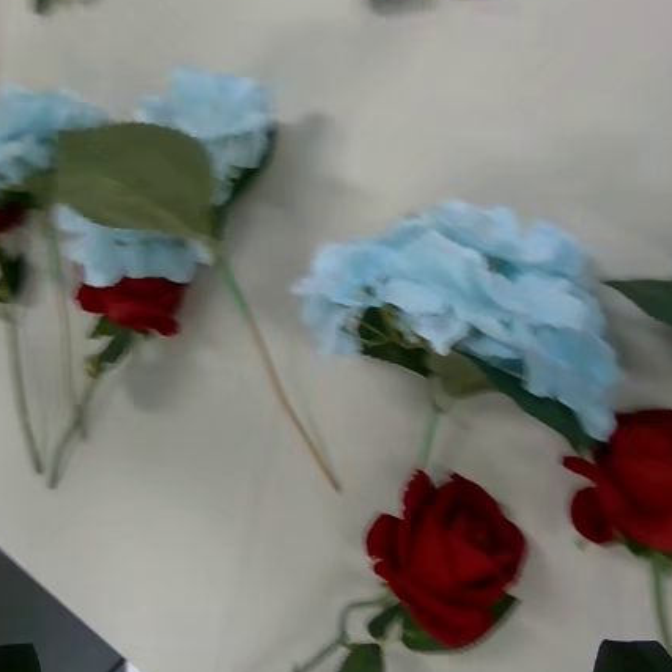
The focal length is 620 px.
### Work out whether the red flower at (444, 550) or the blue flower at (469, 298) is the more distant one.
red flower

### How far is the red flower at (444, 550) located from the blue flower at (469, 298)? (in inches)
5.3

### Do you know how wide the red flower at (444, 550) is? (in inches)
3.1

